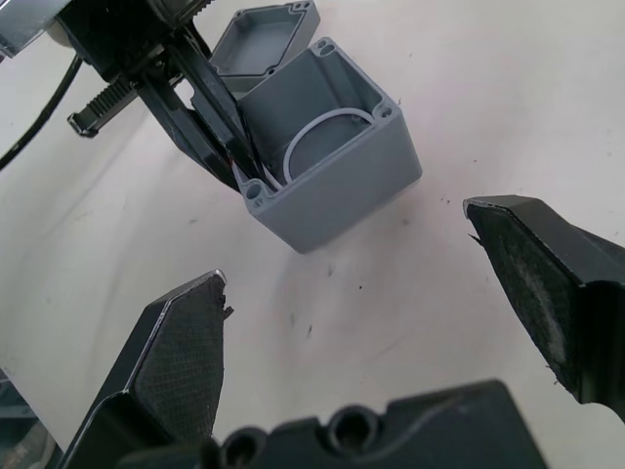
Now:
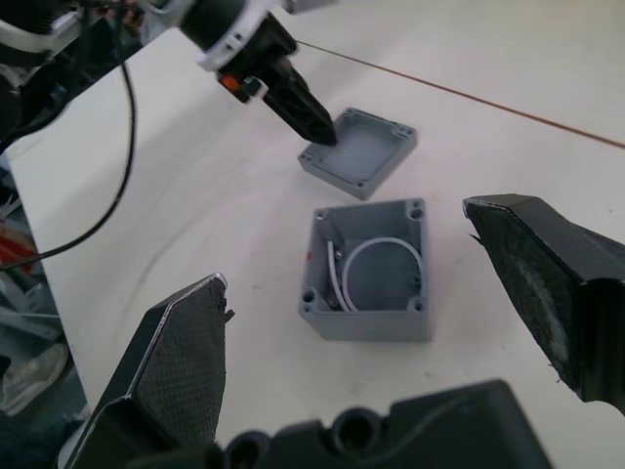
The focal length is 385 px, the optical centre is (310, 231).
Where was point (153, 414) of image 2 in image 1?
on the gripper
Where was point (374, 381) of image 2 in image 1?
[392, 214]
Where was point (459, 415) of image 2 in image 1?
on the gripper
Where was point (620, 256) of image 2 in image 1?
on the gripper
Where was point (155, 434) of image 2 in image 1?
on the gripper
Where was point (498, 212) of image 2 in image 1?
on the gripper
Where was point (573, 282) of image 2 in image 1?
on the gripper
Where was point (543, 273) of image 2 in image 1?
on the gripper
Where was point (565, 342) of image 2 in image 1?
on the gripper
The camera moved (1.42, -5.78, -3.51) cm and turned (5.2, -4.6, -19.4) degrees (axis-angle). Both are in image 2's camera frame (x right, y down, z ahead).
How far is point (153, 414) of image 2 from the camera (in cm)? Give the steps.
In image 1: it moves with the camera, so can't triangulate
Depth ≈ 6.6 cm
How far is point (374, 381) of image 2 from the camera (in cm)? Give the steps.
In image 1: (392, 214)
Lens distortion: small
Without the rotation = (392, 214) rotated by (-5.2, 4.6, 19.4) degrees = (420, 283)
Parallax in y = 283 - 381 = -98 px
Pixels from centre = 283 - 231 = 52 px
Depth = (focal length × move down - pixels from centre × move ahead) / parallax = (385 × (-5.78) - 52 × (-3.51)) / (-98) = (-2225.3 - (-182.52)) / (-98) = -2042.78 / (-98) = 20.8 cm
